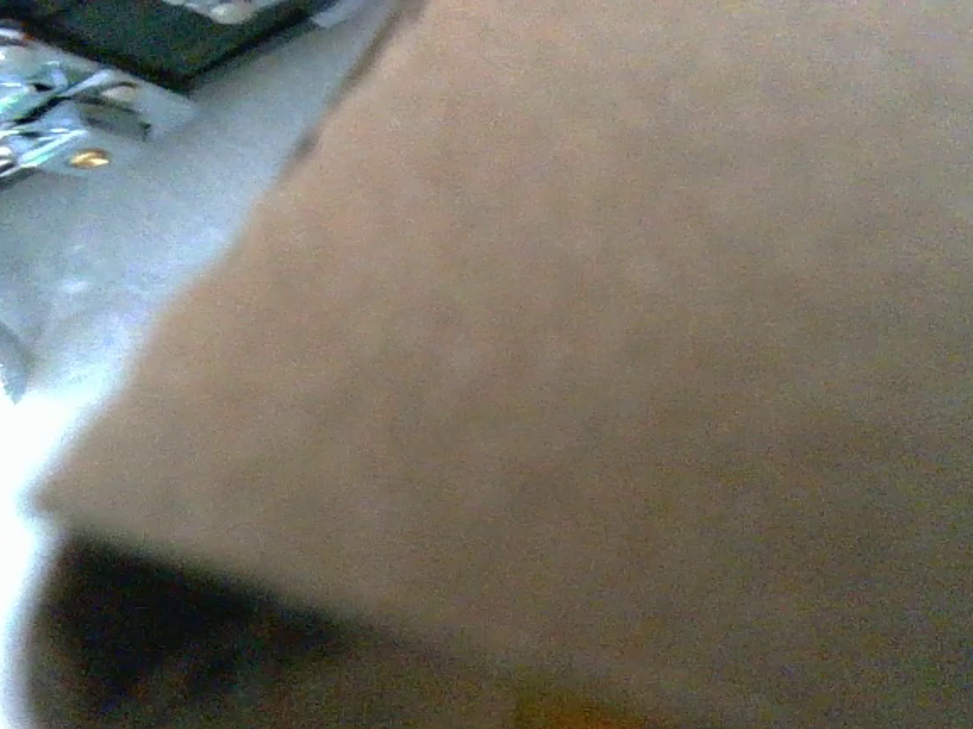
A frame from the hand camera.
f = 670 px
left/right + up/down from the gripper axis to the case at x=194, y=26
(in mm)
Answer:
It's 39 mm to the left and 80 mm up in the gripper's frame.
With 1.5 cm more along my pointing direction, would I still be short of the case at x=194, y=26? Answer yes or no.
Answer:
Yes
